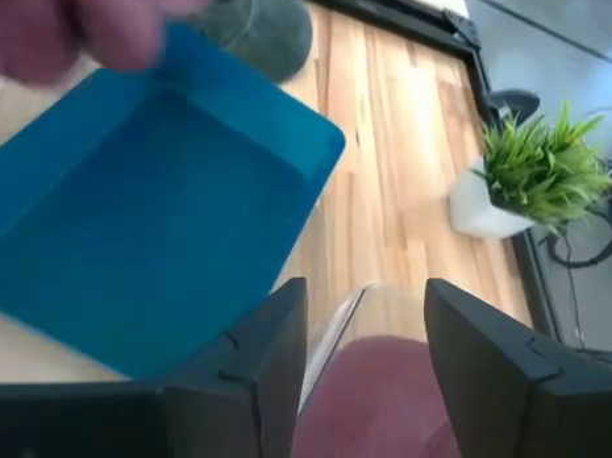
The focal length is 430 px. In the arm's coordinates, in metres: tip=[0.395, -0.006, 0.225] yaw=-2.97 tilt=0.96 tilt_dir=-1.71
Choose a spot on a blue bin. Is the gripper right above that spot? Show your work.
Blue bin: pixel (116, 229)
Going straight down, the gripper lands at: (207, 408)
Gap right in the image ≈ -0.089 m
Gap up in the image ≈ 0.121 m
Image right, in the arm's axes = (cos(yaw), sin(yaw)) = (cos(-2.97), sin(-2.97)) = (-0.985, -0.171)
Image up, in the arm's axes = (-sin(yaw), cos(yaw)) = (0.171, -0.985)
Move = gap right × image right + gap up × image up = -0.089 × (-0.985, -0.171) + 0.121 × (0.171, -0.985) = (0.108, -0.104) m
Goal = tip + move = (0.395, -0.006) + (0.108, -0.104) = (0.503, -0.110) m
Distance to move = √(0.108² + (-0.104)²) = 0.150 m
Lined up (within 0.02 m)? 0.150 ≥ 0.02, so no
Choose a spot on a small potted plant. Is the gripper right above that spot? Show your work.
Small potted plant: pixel (537, 179)
Going straight down, the gripper lands at: (207, 408)
Gap right in the image ≈ 0.253 m
Gap up in the image ≈ 0.199 m
Image right, in the arm's axes = (cos(yaw), sin(yaw)) = (cos(-2.97), sin(-2.97)) = (-0.985, -0.171)
Image up, in the arm's axes = (-sin(yaw), cos(yaw)) = (0.171, -0.985)
Move = gap right × image right + gap up × image up = 0.253 × (-0.985, -0.171) + 0.199 × (0.171, -0.985) = (-0.215, -0.239) m
Goal = tip + move = (0.395, -0.006) + (-0.215, -0.239) = (0.180, -0.245) m
Distance to move = √((-0.215)² + (-0.239)²) = 0.321 m
Lined up (within 0.02 m)? 0.321 ≥ 0.02, so no
